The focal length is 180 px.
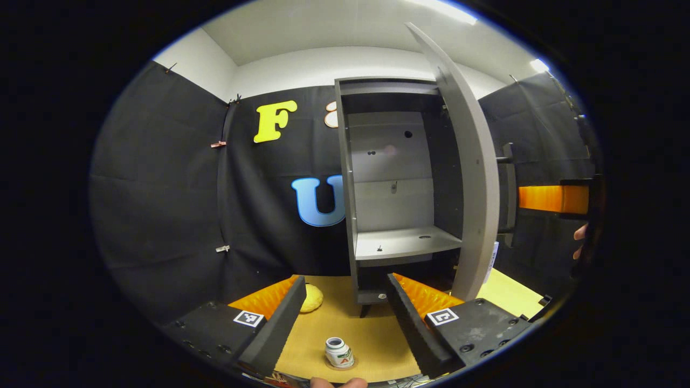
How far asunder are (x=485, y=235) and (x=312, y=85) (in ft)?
4.098

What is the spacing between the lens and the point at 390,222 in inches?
28.62

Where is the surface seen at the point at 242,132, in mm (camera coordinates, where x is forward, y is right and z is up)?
(882, -630, 450)

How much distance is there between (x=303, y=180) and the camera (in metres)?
0.895

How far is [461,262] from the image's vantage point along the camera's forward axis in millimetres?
408

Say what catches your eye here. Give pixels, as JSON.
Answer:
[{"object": "worktop", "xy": [372, 334]}, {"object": "coaster", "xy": [330, 365]}]

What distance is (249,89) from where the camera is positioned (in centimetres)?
88.9

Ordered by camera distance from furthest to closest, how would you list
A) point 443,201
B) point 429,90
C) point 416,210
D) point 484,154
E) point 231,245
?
point 231,245, point 416,210, point 443,201, point 429,90, point 484,154

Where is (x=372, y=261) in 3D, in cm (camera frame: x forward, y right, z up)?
(71.6, 13.5, -33.6)

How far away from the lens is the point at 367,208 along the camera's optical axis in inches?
28.75

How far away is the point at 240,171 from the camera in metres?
0.878

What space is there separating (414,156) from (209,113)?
1.209 m

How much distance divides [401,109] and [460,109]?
0.336 metres

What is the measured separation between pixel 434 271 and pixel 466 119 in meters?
0.640

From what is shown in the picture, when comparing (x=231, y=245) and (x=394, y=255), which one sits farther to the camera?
(x=231, y=245)

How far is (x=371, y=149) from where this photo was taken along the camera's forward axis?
27.93 inches

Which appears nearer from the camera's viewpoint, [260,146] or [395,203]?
[395,203]

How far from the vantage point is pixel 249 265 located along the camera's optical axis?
89.6 cm
